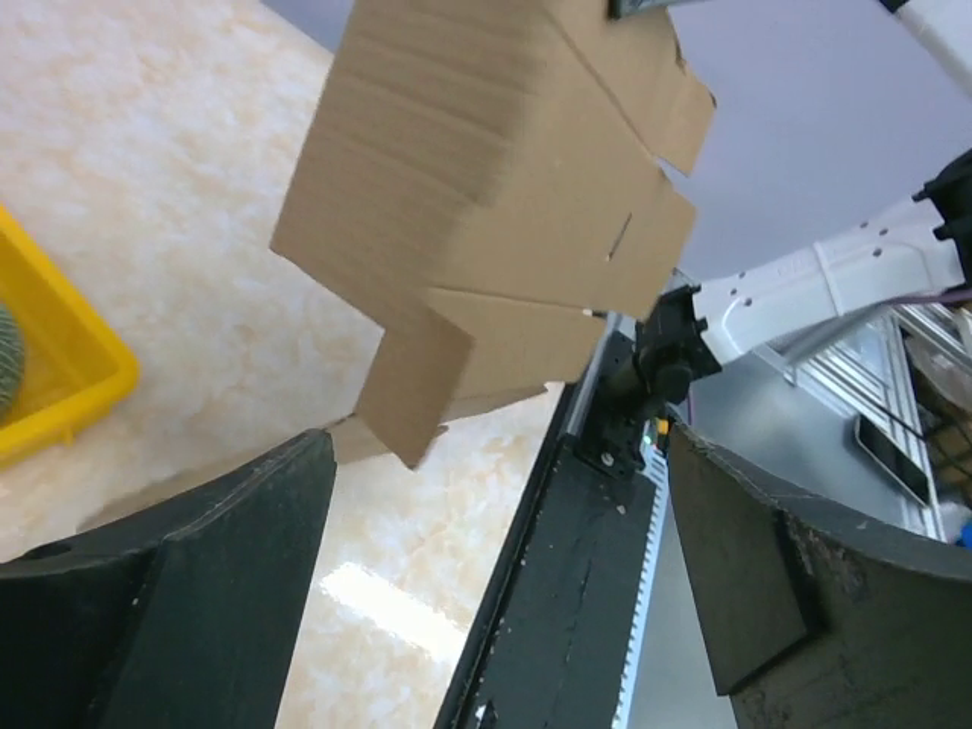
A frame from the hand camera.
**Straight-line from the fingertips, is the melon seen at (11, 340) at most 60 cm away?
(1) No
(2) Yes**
(2) Yes

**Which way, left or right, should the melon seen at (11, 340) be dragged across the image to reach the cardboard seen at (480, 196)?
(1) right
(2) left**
(1) right

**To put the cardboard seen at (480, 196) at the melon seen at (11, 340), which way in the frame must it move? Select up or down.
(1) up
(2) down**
(2) down

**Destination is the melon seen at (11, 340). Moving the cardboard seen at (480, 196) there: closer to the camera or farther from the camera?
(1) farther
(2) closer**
(1) farther

